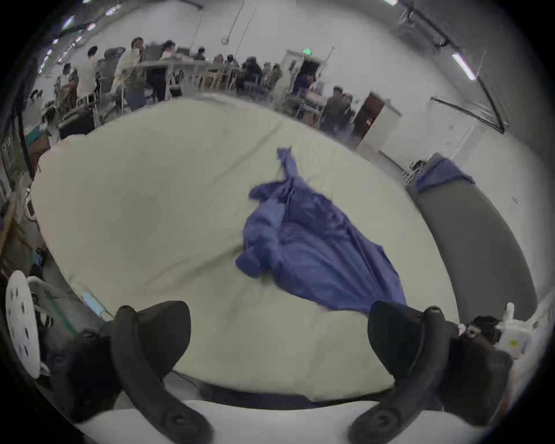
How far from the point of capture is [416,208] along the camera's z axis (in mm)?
1046

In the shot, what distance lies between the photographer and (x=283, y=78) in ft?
13.068

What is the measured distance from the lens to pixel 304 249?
0.341 meters

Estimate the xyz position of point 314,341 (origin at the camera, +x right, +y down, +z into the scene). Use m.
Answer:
(0.064, 0.209, 0.237)

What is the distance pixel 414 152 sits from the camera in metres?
5.434

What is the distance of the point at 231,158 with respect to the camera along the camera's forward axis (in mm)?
480

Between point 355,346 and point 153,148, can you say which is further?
point 153,148

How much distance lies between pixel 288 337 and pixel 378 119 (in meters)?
7.834

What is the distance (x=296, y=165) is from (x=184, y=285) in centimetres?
53.7

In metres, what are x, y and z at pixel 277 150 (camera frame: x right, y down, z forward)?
(0.000, -0.291, 0.627)

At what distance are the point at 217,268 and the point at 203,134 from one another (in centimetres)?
52.4

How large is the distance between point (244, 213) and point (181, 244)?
154mm

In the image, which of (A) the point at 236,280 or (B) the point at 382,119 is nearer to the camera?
(A) the point at 236,280

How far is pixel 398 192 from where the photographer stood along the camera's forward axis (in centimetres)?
104.9

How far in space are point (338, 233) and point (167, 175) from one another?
1.512 feet

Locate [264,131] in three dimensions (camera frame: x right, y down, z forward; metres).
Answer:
(-0.066, -0.446, 0.727)

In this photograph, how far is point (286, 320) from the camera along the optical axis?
9.85 inches

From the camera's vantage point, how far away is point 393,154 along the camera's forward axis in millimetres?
5904

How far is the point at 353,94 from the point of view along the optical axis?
15.591 feet

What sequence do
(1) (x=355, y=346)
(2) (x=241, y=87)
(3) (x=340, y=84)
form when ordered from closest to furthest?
(1) (x=355, y=346) < (2) (x=241, y=87) < (3) (x=340, y=84)

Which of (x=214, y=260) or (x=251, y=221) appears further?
(x=251, y=221)

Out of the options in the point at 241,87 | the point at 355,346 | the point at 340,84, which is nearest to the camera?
the point at 355,346

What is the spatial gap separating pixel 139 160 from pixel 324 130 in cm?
451.5
